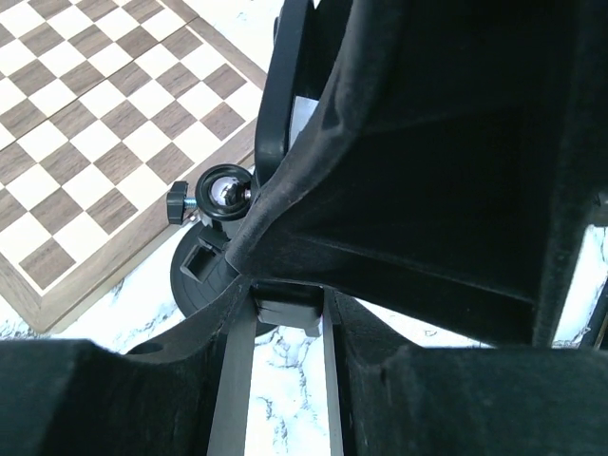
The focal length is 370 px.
Query: Check the distance from my fingertips to the chessboard located at (127, 97). Answer in metres.
Result: Roughly 0.279 meters.
